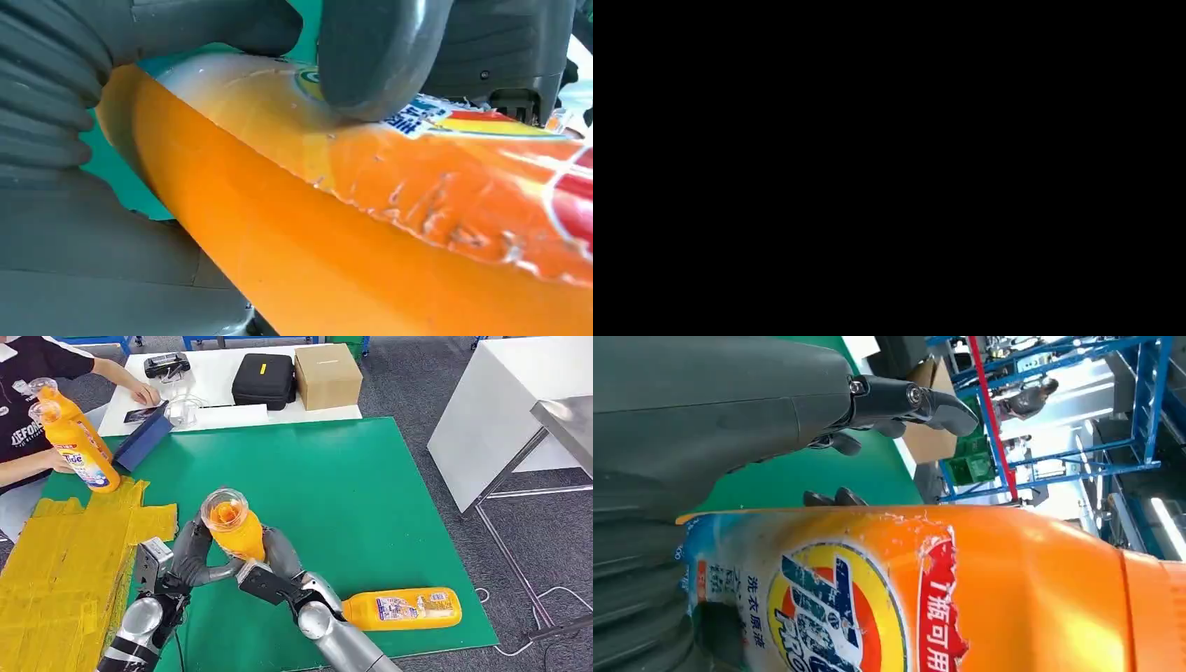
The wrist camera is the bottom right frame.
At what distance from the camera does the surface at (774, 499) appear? It's roughly 432 millimetres from the lens.
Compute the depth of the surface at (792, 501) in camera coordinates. Approximately 466 millimetres.
